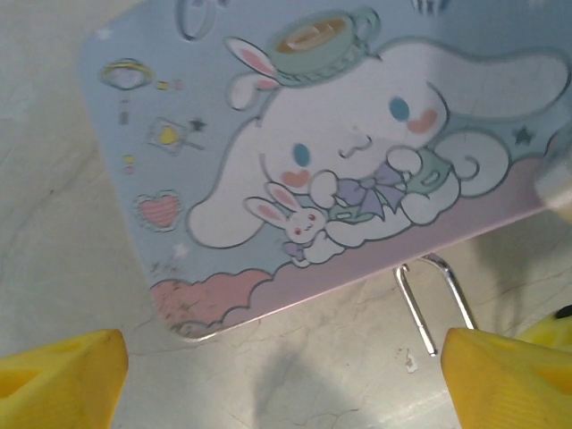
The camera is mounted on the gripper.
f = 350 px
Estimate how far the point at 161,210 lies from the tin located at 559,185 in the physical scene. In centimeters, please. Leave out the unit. 11.2
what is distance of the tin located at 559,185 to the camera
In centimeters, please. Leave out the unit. 7.0
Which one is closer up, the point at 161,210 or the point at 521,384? point at 521,384
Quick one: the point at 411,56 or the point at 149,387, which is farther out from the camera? point at 149,387
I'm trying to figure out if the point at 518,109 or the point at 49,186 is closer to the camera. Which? point at 518,109
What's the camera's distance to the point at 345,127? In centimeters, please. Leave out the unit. 10.9
